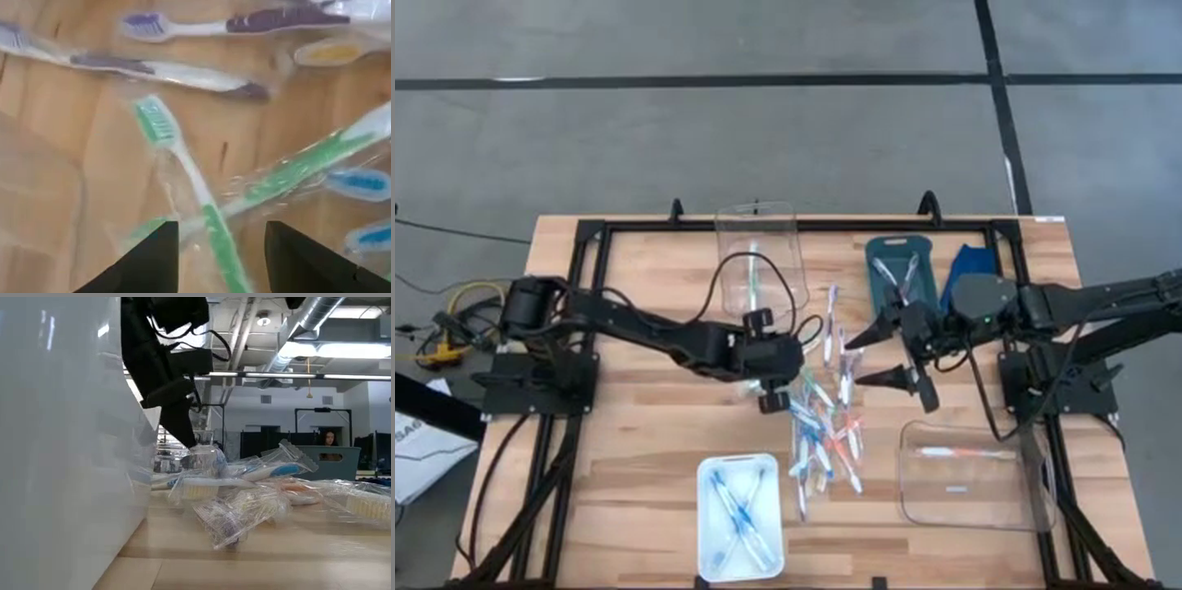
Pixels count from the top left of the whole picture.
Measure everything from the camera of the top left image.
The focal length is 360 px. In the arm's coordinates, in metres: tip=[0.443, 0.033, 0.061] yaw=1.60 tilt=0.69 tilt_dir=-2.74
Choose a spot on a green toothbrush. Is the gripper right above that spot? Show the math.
Green toothbrush: pixel (221, 244)
Going straight down, the gripper lands at: (256, 251)
Gap right in the picture ≈ -0.016 m
Gap up in the picture ≈ 0.004 m
Picture right, in the arm's axes = (cos(yaw), sin(yaw)) = (cos(1.60), sin(1.60)) = (-0.029, 1.000)
Picture up, in the arm's axes = (-sin(yaw), cos(yaw)) = (-1.000, -0.029)
Move = gap right * picture right + gap up * picture up = -0.016 * (-0.029, 1.000) + 0.004 * (-1.000, -0.029) = (-0.004, -0.016) m
New position = tip + move = (0.443, 0.033) + (-0.004, -0.016) = (0.439, 0.017) m
Length of the move = sqrt((-0.004)^2 + (-0.016)^2) = 0.016 m
Lined up (within 0.02 m)? 0.016 < 0.02, so yes
